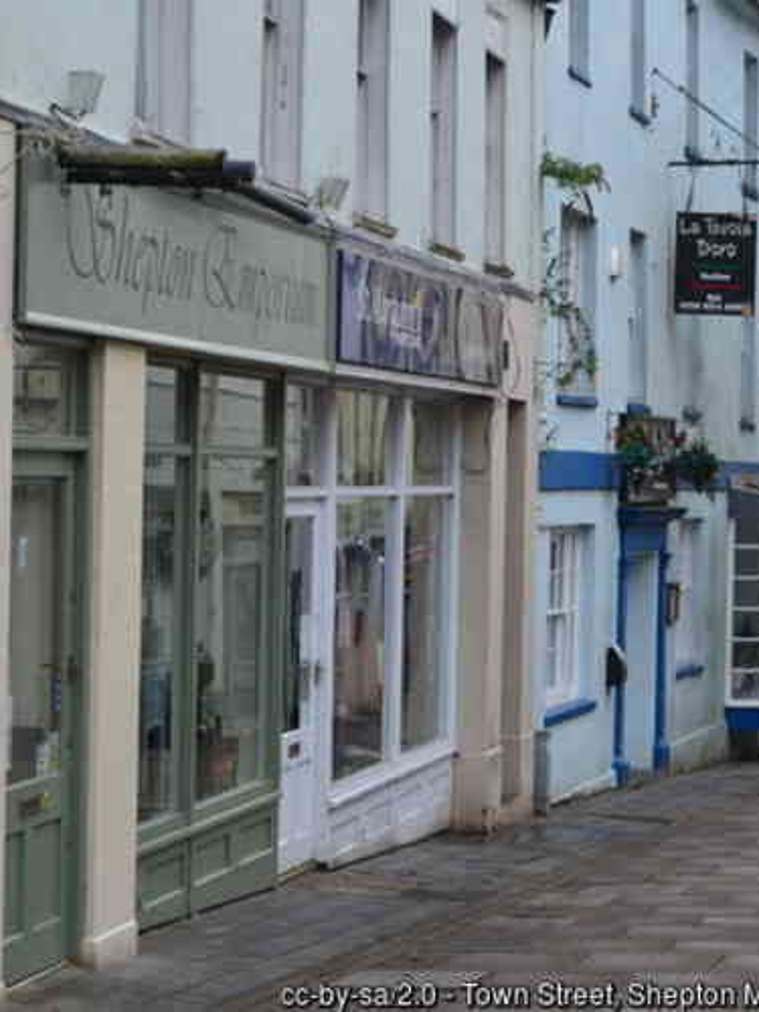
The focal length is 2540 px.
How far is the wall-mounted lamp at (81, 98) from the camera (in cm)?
1095.3
